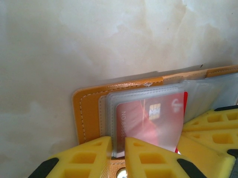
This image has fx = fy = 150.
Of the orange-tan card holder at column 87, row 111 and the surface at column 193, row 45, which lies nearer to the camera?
the orange-tan card holder at column 87, row 111
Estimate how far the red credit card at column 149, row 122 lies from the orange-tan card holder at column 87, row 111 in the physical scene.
around 4.1 cm
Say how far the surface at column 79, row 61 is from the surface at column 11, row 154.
around 5.9 cm
